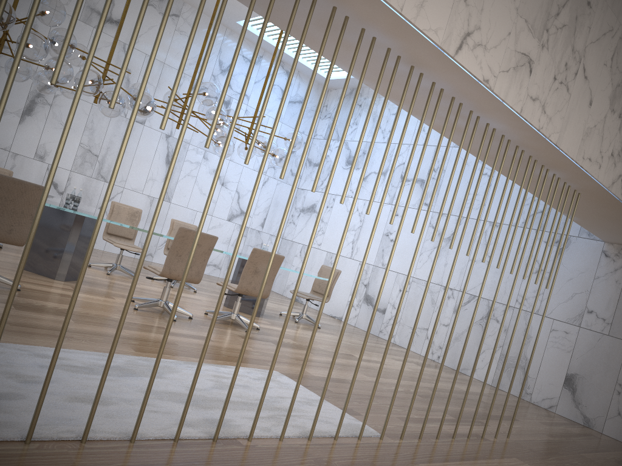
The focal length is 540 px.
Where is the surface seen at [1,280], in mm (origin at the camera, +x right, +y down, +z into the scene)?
(-2808, 427, 4887)

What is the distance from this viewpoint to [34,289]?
17.1ft

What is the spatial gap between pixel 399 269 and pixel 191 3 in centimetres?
644

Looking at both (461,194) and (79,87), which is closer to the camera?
(79,87)

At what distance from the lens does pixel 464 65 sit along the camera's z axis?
10.8ft

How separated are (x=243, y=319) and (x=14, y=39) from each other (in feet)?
19.8

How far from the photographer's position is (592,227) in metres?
6.85

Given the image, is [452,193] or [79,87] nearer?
[79,87]

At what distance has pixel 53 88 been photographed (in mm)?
6218

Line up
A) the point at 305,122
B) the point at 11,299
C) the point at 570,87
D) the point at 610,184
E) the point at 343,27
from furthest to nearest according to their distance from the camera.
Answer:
the point at 305,122, the point at 610,184, the point at 570,87, the point at 343,27, the point at 11,299

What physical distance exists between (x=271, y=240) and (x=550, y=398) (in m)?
6.96

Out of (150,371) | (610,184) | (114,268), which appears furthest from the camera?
(114,268)

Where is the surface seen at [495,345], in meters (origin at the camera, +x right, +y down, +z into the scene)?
(1.60, 0.98, 4.68)

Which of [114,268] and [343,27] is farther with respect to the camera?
[114,268]

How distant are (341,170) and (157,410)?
928cm

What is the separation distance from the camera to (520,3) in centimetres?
356

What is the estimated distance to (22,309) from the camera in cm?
435

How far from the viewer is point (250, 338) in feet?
19.9

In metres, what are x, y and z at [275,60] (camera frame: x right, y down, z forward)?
(-0.78, -3.78, 11.84)

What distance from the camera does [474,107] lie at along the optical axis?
3945 millimetres

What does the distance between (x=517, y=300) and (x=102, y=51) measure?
817 cm

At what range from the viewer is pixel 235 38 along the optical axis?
11.1 metres

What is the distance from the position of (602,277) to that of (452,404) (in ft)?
10.6
